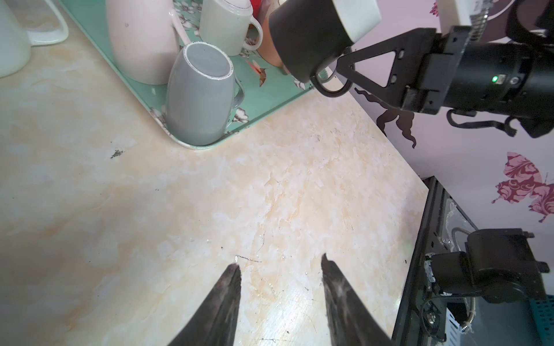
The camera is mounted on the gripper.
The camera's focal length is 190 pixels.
1. Should the photographer's focus distance for the white mug at (226,18) be set farther or nearer compared with that for the grey mug at (200,101)?
Farther
2. Imagine walking toward the camera from a point far beyond both objects along its line of sight. Which would you reach second, the white mug at (226,18) or the grey mug at (200,101)?
The grey mug
